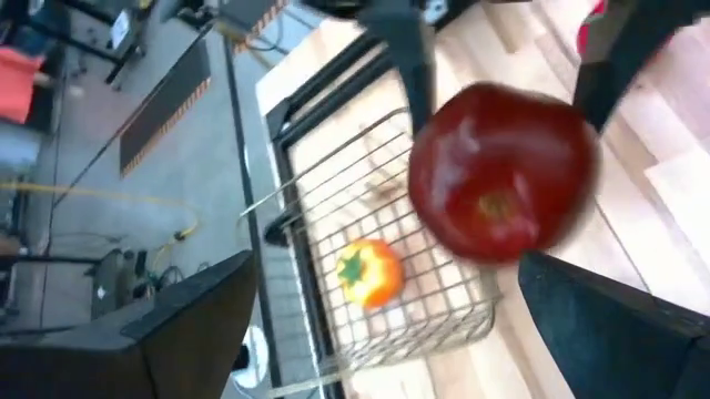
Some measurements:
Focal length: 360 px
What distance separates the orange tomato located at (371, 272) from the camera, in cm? around 40 centimetres
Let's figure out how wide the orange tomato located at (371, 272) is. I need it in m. around 0.07 metres
